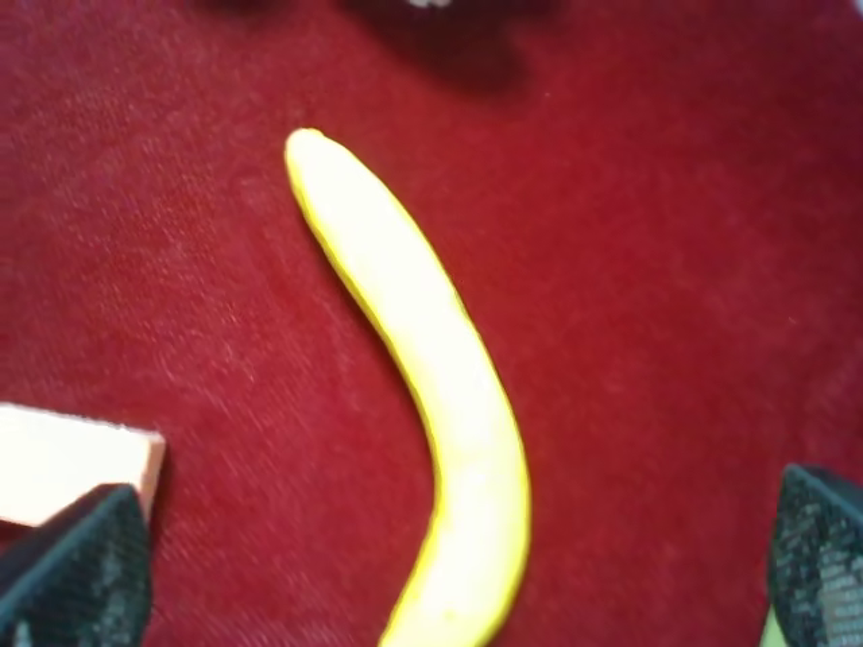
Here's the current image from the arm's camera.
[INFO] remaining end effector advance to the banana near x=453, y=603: 11 cm
